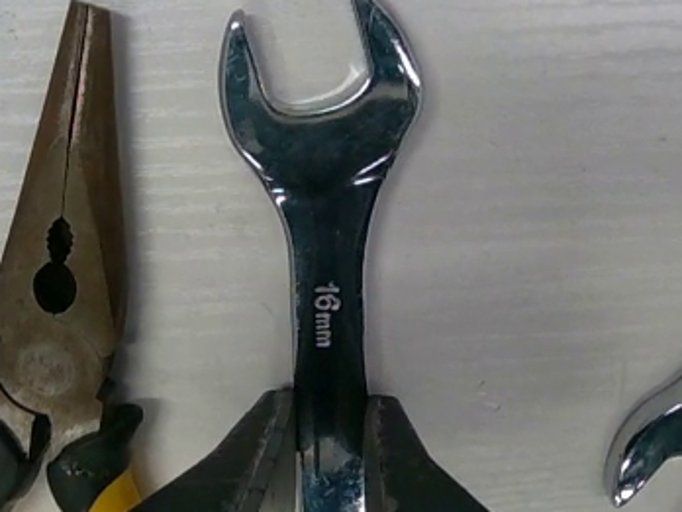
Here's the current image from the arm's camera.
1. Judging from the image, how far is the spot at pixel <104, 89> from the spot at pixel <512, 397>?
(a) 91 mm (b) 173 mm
(a) 91 mm
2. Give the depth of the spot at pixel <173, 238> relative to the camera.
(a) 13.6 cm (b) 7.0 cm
(a) 13.6 cm
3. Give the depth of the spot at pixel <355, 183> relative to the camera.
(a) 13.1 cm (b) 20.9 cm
(a) 13.1 cm
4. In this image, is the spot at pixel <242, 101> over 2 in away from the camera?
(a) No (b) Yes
(b) Yes
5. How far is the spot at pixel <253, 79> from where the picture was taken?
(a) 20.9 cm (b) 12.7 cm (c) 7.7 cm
(b) 12.7 cm
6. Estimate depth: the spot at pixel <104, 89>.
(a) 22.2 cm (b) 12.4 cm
(b) 12.4 cm
